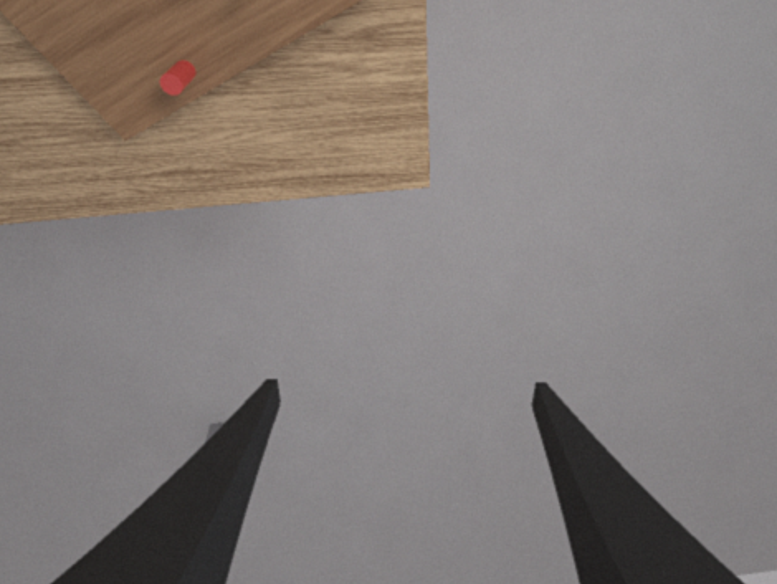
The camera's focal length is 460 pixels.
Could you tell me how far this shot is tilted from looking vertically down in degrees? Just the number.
41
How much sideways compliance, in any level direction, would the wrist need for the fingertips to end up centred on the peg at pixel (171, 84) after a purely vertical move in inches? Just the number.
5.2
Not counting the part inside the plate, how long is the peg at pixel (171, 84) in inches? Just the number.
1.2
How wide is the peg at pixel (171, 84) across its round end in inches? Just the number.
0.5
